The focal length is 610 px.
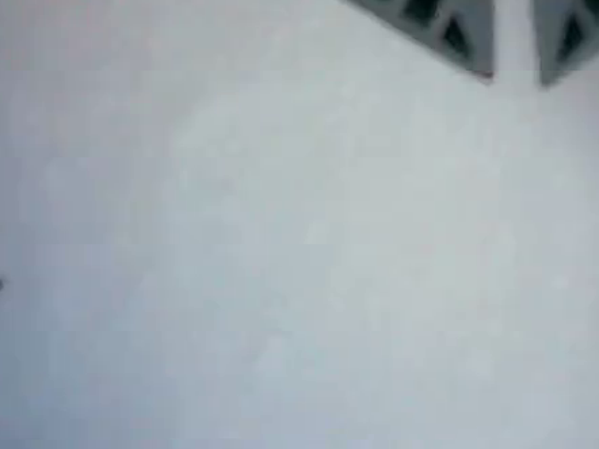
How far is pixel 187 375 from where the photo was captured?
0.162 meters

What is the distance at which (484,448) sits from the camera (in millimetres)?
160

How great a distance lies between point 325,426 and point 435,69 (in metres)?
0.108

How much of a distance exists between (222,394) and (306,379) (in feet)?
0.072

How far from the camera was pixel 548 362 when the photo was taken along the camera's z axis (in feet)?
0.543

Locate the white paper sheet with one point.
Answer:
[300,309]

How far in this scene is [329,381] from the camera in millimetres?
163

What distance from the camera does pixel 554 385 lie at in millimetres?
164

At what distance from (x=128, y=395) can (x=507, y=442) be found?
97 mm

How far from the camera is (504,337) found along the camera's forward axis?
167mm

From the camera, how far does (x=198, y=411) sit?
0.160m

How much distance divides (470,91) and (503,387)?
0.085 metres

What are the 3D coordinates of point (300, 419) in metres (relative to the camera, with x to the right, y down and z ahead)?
(0.000, 0.050, 0.160)

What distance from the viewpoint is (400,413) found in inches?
6.35

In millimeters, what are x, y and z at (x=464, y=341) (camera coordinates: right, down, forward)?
(44, 31, 166)
